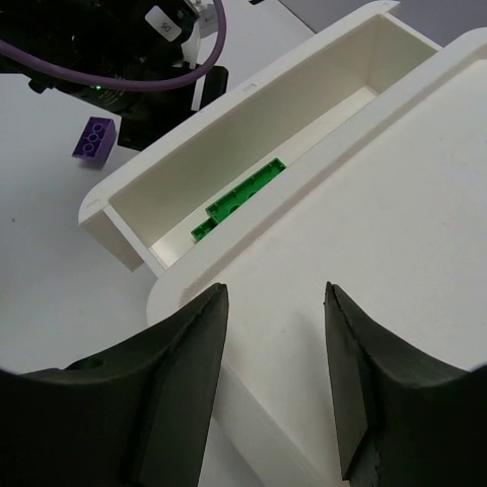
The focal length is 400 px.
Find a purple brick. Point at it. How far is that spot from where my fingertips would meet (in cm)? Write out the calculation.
Where the fingertips would meet: pixel (275, 293), depth ≈ 14.9 cm
Purple brick: pixel (96, 141), depth ≈ 50.1 cm
Forward = object depth − fingertip depth = 50.1 − 14.9 = 35.2 cm
Right of the fingertips ≈ -24.2 cm
Down from the fingertips ≈ -15.3 cm
Total distance = √(forward² + right² + down²) = √(35.2² + (-24.2)² + (-15.3)²) = 45.4 cm
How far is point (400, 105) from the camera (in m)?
0.225
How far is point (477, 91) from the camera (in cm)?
23.6
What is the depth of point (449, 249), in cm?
19.7
